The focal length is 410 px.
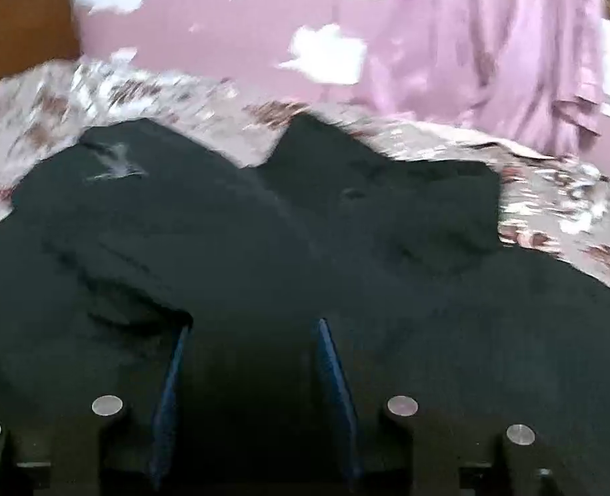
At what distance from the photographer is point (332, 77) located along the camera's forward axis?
1096 millimetres

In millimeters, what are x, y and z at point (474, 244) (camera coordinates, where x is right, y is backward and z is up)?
(140, -320, 1)

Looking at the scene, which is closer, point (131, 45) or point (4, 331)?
point (4, 331)

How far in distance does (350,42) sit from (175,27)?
0.580m

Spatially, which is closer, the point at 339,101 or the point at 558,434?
the point at 558,434

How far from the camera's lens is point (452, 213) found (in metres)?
0.325

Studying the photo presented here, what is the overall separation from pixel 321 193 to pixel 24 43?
1.262 metres

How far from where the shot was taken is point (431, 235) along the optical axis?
1.055ft

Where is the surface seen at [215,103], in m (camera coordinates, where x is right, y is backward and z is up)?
(-0.179, -0.794, 0.296)

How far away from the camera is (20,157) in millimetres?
589

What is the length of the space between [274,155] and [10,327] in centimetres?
27.3

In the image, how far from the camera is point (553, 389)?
0.663ft

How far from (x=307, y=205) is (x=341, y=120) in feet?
1.666

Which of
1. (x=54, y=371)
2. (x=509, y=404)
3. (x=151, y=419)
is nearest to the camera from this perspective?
(x=151, y=419)

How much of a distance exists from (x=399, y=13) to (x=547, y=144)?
515 mm

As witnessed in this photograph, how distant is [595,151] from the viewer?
0.919 metres

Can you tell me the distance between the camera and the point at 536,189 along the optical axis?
0.732 meters

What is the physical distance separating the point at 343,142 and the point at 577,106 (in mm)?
854

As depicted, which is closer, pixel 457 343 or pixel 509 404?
pixel 509 404

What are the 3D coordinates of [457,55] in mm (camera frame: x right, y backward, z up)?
(401, -910, 473)

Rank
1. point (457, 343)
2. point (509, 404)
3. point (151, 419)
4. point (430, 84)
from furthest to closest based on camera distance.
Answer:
point (430, 84)
point (457, 343)
point (509, 404)
point (151, 419)

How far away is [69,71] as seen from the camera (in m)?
1.064

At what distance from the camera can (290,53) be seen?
110.0cm
